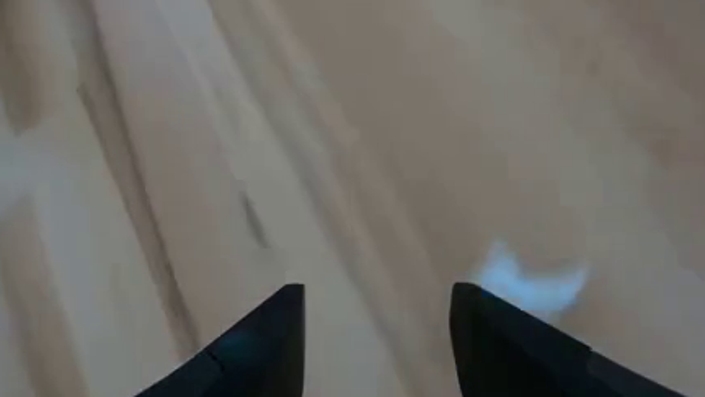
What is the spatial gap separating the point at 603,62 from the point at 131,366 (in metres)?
0.195

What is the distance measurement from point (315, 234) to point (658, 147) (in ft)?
0.356

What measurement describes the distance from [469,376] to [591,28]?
128mm

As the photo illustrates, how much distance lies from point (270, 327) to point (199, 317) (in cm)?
12.0

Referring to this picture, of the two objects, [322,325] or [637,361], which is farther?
[322,325]

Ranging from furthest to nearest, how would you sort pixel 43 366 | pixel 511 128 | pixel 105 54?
pixel 105 54, pixel 43 366, pixel 511 128

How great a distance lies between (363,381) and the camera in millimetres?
169

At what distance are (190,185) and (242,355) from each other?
0.147 m

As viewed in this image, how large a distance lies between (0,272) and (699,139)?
27.1cm

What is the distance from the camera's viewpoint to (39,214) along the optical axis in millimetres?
230

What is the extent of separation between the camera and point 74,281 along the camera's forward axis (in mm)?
215

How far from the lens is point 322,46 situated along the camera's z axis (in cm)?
20.3

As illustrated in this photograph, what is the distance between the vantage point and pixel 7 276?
0.227 m

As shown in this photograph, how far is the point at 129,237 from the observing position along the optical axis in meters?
0.211

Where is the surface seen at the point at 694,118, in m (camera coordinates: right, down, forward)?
(0.098, -0.023, 0.157)

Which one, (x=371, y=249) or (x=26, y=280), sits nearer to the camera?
(x=371, y=249)

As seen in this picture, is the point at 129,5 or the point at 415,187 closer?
the point at 415,187

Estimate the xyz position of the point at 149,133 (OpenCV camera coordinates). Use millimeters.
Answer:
(-85, -27, 220)

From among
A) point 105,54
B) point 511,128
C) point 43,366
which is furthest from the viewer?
point 105,54

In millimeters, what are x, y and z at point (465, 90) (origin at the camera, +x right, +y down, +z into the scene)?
(38, -36, 181)

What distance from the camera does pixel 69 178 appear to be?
229 millimetres

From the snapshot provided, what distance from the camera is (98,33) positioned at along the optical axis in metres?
0.245

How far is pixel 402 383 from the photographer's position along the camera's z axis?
0.165 meters
